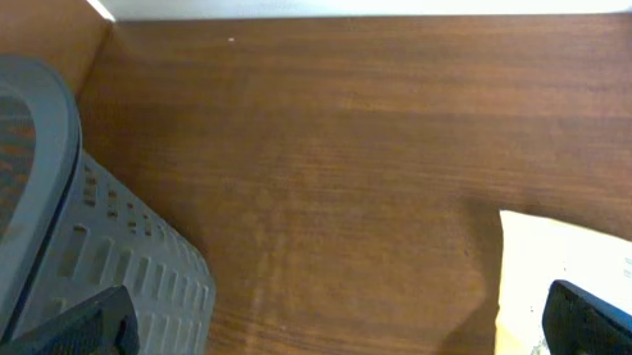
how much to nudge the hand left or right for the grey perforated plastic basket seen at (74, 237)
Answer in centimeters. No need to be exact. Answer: 14 centimetres left
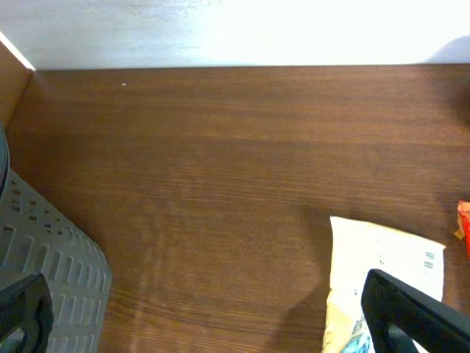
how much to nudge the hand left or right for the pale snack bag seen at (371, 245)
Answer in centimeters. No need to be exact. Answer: 18 centimetres right
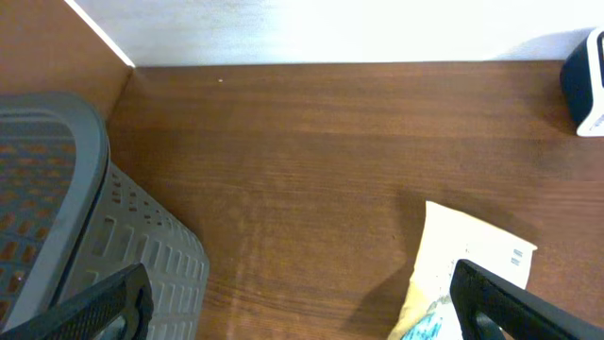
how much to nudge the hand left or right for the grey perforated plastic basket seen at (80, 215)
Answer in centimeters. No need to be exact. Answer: 13 centimetres left
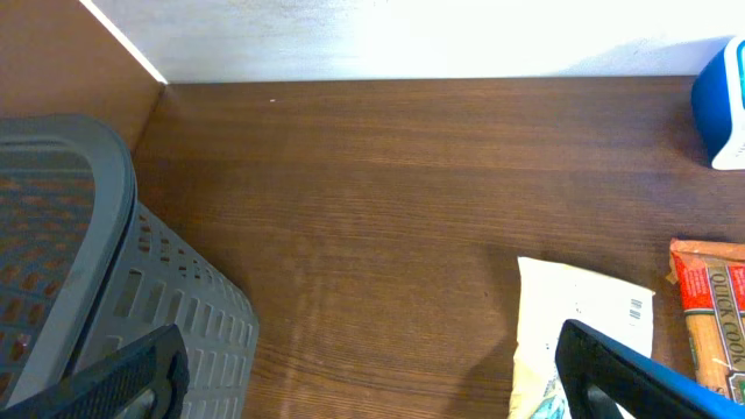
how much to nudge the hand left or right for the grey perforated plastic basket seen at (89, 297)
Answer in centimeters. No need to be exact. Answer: 12 centimetres left
